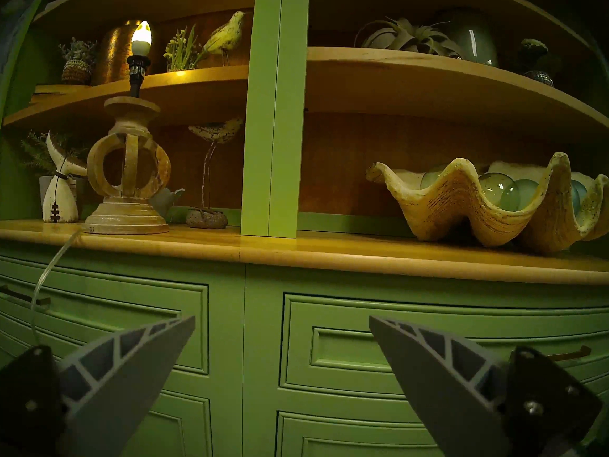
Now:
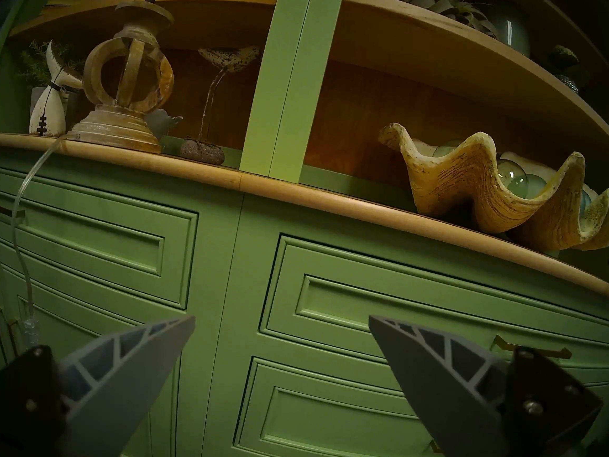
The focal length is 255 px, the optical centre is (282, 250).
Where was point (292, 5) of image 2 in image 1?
[262, 77]
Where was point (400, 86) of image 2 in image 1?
[378, 122]
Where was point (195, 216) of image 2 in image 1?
[206, 288]
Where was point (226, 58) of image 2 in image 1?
[214, 132]
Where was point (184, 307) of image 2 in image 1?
[207, 372]
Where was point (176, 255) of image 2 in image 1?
hidden
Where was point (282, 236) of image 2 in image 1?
[285, 295]
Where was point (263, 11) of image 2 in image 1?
[238, 85]
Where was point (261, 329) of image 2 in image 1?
[281, 384]
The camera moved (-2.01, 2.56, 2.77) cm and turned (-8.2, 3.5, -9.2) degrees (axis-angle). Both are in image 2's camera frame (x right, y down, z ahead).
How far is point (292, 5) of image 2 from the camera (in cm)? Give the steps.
Same point in image 1: (262, 77)
Lens distortion: too large to triangulate
Estimated depth ≈ 34.7 cm
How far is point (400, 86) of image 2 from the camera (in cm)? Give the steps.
Same point in image 1: (378, 122)
Lens distortion: too large to triangulate
Estimated depth ≈ 59.1 cm
